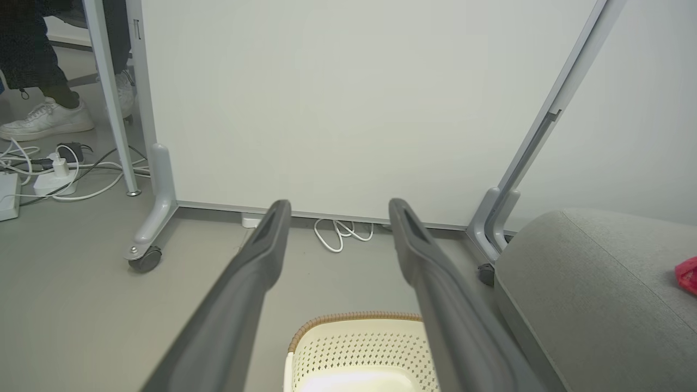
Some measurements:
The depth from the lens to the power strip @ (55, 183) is 76.7 cm.
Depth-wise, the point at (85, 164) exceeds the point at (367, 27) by 34.5 cm.
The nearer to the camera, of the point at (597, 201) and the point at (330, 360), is the point at (330, 360).
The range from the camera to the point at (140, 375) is 44.3 cm.
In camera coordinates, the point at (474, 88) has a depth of 65.6 cm.
